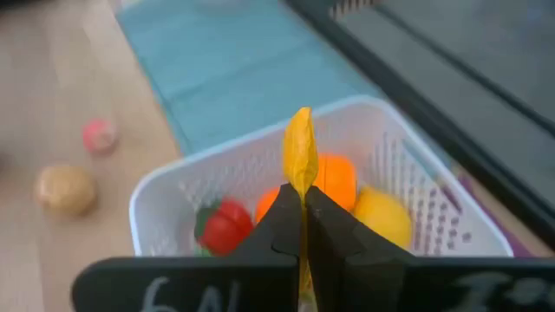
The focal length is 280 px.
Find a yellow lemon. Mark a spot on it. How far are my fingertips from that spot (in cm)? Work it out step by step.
Where the fingertips would meet: at (303, 202), depth ≈ 10.9 cm
Yellow lemon: at (380, 211), depth ≈ 21.8 cm
Forward = object depth - fingertip depth = 21.8 - 10.9 = 10.9 cm
Right of the fingertips ≈ 7.0 cm
Down from the fingertips ≈ 2.6 cm
Distance = √(forward² + right² + down²) = √(10.9² + 7.0² + 2.6²) = 13.2 cm
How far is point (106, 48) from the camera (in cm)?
39.3
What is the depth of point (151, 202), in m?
0.19
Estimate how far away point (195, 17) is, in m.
0.42
